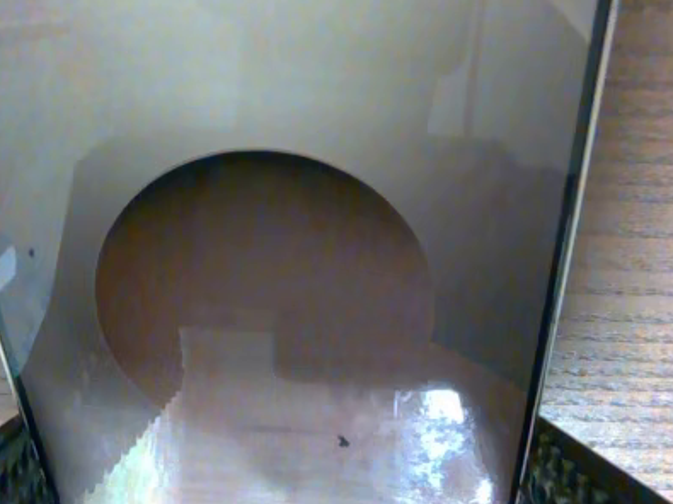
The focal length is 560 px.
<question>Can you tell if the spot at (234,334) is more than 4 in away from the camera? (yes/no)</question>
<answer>No.</answer>
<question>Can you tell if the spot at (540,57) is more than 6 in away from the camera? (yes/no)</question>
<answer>No.</answer>
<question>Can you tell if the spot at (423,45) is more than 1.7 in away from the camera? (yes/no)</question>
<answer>Yes.</answer>
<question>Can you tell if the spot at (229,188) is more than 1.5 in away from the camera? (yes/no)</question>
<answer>Yes.</answer>
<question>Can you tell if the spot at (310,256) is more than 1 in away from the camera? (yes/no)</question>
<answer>Yes.</answer>
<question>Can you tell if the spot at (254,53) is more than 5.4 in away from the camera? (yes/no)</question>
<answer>No.</answer>
